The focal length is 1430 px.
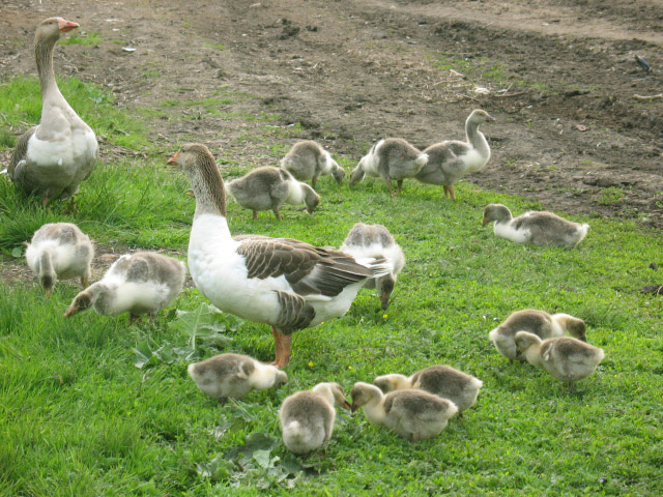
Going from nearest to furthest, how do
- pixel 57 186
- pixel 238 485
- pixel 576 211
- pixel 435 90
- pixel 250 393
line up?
pixel 238 485
pixel 250 393
pixel 57 186
pixel 576 211
pixel 435 90

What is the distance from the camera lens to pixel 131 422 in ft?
32.1

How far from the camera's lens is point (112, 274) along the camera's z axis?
13062 millimetres

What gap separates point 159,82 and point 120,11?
400 inches

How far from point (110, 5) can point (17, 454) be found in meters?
35.8

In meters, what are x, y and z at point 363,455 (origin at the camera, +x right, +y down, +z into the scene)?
(0.22, 1.45, 10.03)

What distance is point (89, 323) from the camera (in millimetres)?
12328

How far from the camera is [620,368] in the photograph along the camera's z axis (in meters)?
12.7

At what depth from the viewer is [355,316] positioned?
15062 mm

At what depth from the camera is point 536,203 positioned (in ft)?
71.5

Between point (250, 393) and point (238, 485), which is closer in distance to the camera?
point (238, 485)

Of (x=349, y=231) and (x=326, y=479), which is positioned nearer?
(x=326, y=479)

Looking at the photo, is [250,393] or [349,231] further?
[349,231]

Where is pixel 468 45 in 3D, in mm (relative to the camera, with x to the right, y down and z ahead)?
(3624, -5374, 37875)

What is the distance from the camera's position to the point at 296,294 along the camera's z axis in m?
12.2

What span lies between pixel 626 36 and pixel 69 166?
2120cm

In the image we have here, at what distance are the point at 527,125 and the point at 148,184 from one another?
420 inches

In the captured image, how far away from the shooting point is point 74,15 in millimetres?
40219

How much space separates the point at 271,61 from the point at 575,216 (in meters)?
17.1

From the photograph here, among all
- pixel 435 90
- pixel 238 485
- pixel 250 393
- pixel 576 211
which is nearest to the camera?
pixel 238 485

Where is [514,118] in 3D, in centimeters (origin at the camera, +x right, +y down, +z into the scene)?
(368, -261, 2884)

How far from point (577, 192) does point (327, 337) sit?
32.0 ft

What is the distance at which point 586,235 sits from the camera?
19609 mm
